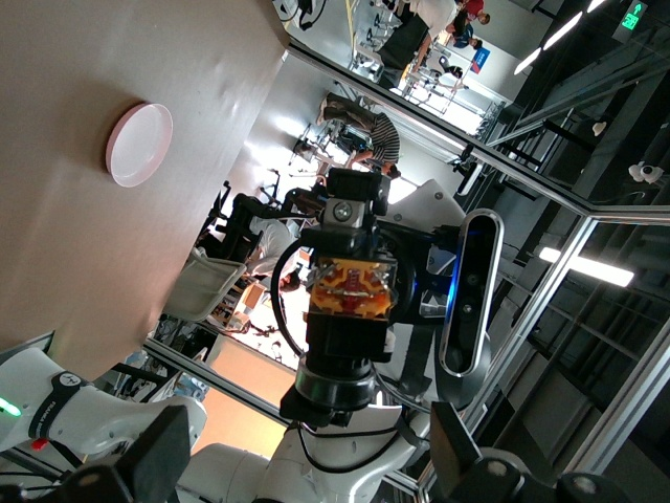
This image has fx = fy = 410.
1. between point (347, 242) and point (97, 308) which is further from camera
Point (97, 308)
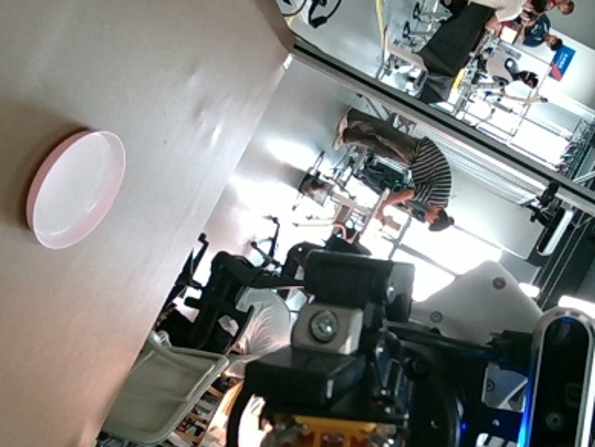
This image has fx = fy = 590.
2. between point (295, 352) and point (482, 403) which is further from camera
Point (482, 403)
